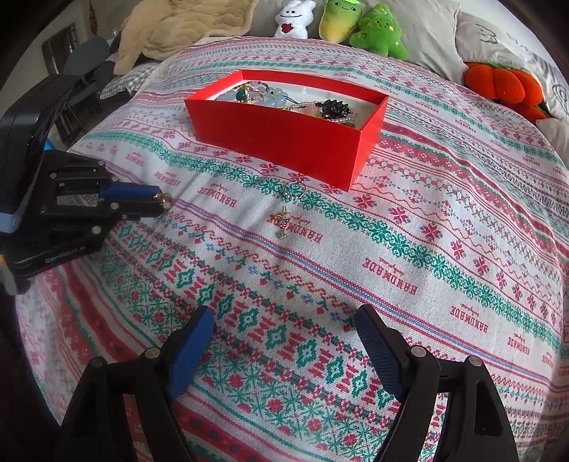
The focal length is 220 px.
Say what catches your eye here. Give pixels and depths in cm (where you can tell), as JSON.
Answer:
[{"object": "orange pumpkin plush", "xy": [504, 85]}, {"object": "beige blanket", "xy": [184, 25]}, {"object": "cloth", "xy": [426, 248], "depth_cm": 13.0}, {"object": "gold earring", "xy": [164, 200], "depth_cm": 16.5}]

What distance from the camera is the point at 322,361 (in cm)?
10.1

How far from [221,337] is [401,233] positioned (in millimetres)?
132

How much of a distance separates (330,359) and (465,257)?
0.128 metres

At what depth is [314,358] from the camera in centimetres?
10.1

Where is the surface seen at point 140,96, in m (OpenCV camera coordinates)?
(-0.297, -0.316, 0.291)

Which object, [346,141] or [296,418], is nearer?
[296,418]

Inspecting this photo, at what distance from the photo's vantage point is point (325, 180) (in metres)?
0.165

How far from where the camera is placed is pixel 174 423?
41mm

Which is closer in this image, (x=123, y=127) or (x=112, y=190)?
(x=112, y=190)

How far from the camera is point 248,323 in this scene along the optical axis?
0.369 feet

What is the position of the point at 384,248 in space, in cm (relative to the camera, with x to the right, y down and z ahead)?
(6.5, -0.1, 13.3)

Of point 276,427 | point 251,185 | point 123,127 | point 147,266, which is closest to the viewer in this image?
point 276,427

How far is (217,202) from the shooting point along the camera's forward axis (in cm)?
16.1

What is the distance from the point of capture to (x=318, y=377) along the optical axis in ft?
0.313

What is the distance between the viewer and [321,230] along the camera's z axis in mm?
142

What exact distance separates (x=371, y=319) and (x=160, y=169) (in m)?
0.226
